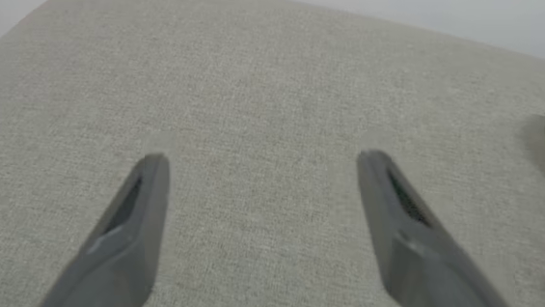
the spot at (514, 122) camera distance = 36 cm
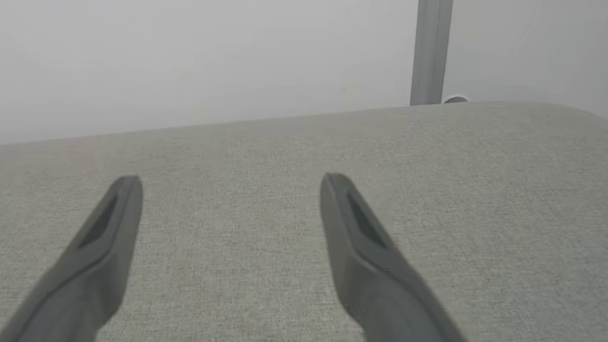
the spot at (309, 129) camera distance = 46 cm
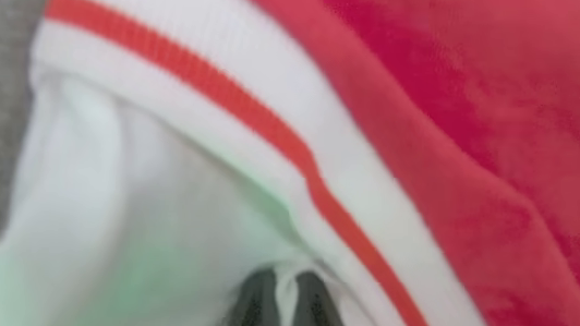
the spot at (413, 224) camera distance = 10 cm
